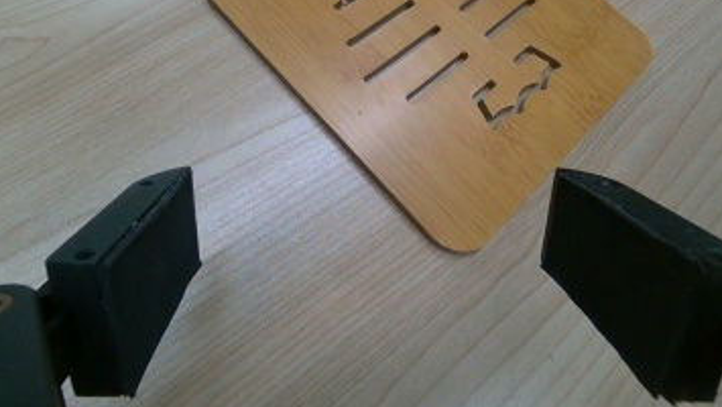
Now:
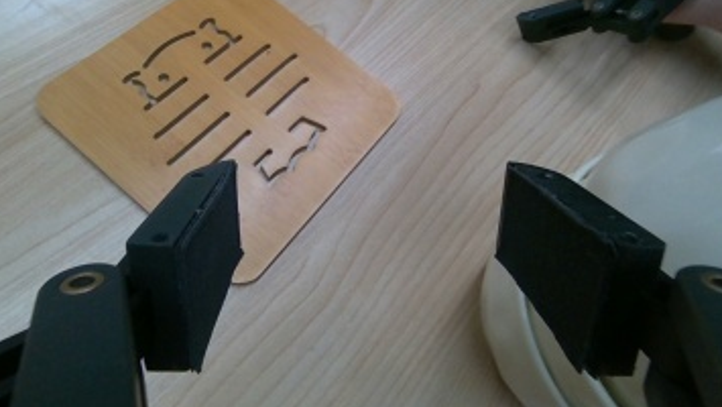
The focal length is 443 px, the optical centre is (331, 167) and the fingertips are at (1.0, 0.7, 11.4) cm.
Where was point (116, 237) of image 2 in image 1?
[298, 165]
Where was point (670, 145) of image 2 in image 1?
out of view
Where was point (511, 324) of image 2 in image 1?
out of view
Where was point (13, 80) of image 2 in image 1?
out of view
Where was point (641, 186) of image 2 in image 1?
out of view
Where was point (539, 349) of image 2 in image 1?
out of view
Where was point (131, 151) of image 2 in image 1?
[319, 57]
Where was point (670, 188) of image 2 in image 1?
out of view
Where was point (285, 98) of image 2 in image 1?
[508, 20]
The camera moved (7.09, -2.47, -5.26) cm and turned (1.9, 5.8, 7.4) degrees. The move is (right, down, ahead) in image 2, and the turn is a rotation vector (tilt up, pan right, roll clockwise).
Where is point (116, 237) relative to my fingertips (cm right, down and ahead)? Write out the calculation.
Same point in image 1: (298, 165)
Lens distortion: small
Without the rotation = (298, 165) rotated by (-1.9, -5.8, -7.4) degrees = (253, 187)
Disparity in x = 253 - 116 = 137 px
Pixels from centre = 253 - 331 = -78 px
Depth = (focal length * move right - pixels from centre * move ahead) / disparity = (443 * 7.09 - (-78) * (-5.26)) / 137 = (3140.87 - 410.28) / 137 = 2730.59 / 137 = 19.9 cm
Right of the camera = (x - centre x) * depth / focal length = (116 - 331) * 19.9 / 443 = -9.7 cm
Down from the camera = (y - centre y) * depth / focal length = (237 - 167) * 19.9 / 443 = 3.1 cm
From the fingertips = (right, down, depth) - fingertips = (-9.7, 3.1, 19.9) - (1.0, 0.7, 11.4) = (-10.7, 2.4, 8.5) cm
Would closing now pinch that exact spot? no
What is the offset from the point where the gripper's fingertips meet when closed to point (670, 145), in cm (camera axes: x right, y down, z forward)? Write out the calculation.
Same point in image 1: out of view, so can't triangulate
Depth ≈ 12.4 cm
Right of the camera = (x - centre x) * depth / focal length = (670 - 331) * 12.4 / 443 = 9.5 cm
Down from the camera = (y - centre y) * depth / focal length = (145 - 167) * 12.4 / 443 = -0.6 cm
From the fingertips = (right, down, depth) - fingertips = (9.5, -0.6, 12.4) - (1.0, 0.7, 11.4) = (8.5, -1.3, 1.0) cm
Would closing now pinch that exact spot? no
